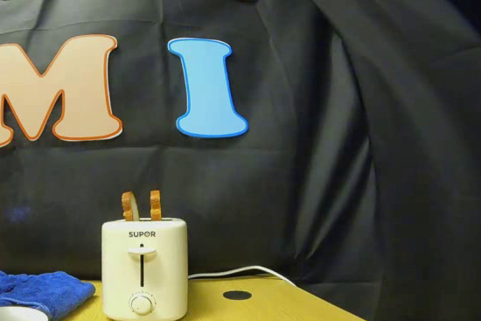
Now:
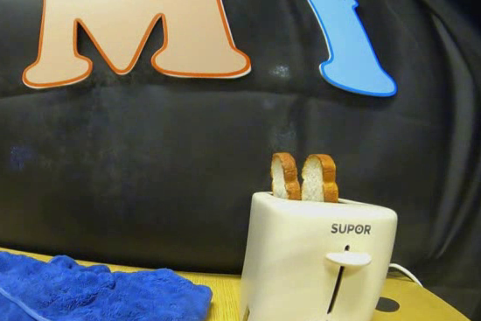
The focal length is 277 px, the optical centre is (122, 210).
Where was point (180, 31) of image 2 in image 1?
[74, 104]
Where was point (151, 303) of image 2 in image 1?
[45, 287]
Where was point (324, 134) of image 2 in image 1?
[177, 173]
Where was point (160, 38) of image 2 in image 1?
[60, 111]
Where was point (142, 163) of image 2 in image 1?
[47, 202]
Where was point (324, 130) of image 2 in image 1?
[177, 170]
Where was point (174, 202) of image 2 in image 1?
[70, 228]
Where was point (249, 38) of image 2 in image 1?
[125, 104]
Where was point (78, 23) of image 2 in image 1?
[4, 97]
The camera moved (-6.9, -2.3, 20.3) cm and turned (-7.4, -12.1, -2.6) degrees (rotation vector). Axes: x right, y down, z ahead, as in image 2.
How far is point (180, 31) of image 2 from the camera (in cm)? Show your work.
In image 1: (74, 104)
Lens distortion: too large to triangulate
Depth: about 35.1 cm
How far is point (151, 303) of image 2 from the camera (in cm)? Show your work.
In image 1: (45, 287)
Lens distortion: too large to triangulate
Depth: about 27.7 cm
